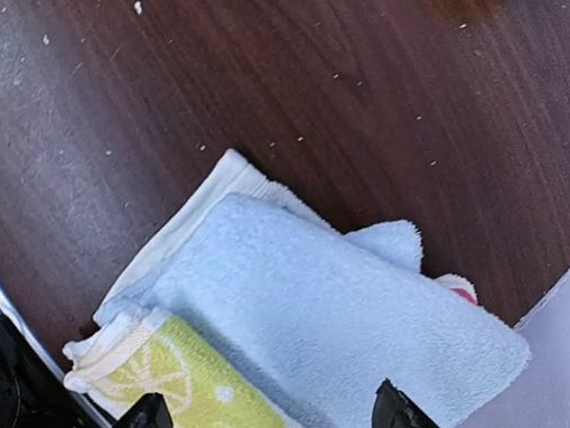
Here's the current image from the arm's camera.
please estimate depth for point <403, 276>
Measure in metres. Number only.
0.168
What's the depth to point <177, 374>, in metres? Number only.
0.143
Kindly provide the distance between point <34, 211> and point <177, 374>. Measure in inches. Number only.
5.8
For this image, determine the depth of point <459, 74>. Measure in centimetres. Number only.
24.9
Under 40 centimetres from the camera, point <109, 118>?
Yes
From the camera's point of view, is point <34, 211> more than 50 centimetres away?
No
